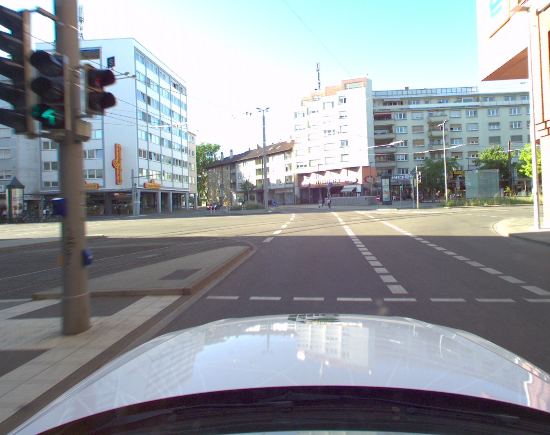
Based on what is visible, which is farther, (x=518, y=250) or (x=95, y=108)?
(x=518, y=250)

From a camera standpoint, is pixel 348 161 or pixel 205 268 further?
pixel 348 161

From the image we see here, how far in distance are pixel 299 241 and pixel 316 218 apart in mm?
11207

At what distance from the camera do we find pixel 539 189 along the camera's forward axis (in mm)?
11063

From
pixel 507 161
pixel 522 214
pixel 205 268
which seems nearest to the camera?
pixel 205 268

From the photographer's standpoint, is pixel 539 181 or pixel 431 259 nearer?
pixel 431 259

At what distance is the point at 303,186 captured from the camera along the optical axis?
70835mm

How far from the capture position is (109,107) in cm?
398

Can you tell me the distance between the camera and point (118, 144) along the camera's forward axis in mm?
46172

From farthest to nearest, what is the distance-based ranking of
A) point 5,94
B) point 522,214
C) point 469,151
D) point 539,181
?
point 469,151 → point 522,214 → point 539,181 → point 5,94

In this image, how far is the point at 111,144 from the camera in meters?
46.6

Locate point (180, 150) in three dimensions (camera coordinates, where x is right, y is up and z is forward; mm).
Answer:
(-17138, 12536, 60365)

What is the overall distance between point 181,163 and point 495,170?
51.3 meters

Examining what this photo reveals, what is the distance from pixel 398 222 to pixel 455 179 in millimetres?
48726

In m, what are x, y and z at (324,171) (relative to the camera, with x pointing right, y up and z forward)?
(10.80, 9.71, 65.20)

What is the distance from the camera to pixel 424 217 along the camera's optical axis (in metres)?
18.5

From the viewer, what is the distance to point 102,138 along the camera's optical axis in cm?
4680

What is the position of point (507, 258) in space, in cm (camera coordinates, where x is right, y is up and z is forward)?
(563, -100, 710)

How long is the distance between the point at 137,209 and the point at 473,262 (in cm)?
4691

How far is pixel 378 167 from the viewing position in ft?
203

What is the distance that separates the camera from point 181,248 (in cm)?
1096

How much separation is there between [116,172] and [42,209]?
13.0 m

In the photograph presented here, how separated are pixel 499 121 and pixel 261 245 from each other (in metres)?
66.7
